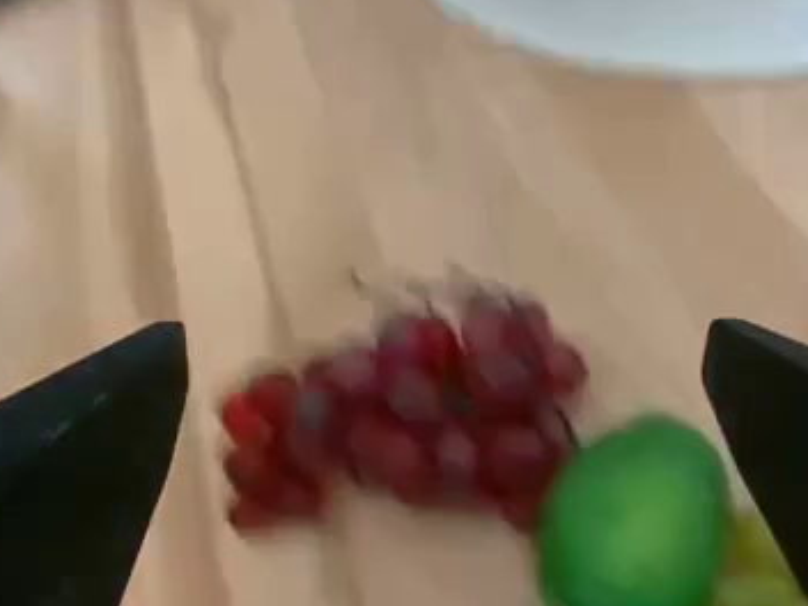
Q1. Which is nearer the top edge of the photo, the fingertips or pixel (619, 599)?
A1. the fingertips

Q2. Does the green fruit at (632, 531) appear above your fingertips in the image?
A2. no

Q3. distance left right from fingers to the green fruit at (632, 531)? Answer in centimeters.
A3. right 5.5 cm

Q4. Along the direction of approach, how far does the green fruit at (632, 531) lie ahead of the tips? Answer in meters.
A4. 0.052 m

